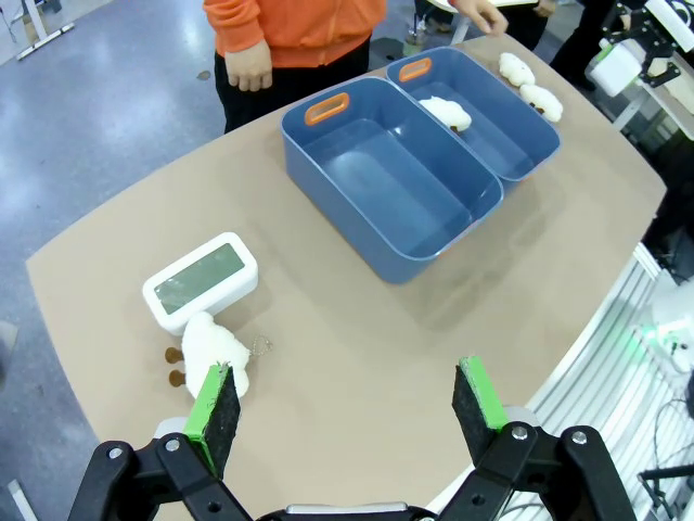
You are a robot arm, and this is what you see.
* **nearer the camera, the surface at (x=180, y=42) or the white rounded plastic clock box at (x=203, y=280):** the white rounded plastic clock box at (x=203, y=280)
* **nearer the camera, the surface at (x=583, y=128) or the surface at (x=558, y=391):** the surface at (x=558, y=391)
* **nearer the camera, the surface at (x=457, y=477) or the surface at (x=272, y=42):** the surface at (x=457, y=477)
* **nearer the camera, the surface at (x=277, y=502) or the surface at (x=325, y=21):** the surface at (x=277, y=502)
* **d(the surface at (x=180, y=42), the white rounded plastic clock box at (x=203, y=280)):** 2222 mm
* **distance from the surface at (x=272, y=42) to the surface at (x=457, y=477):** 758 mm
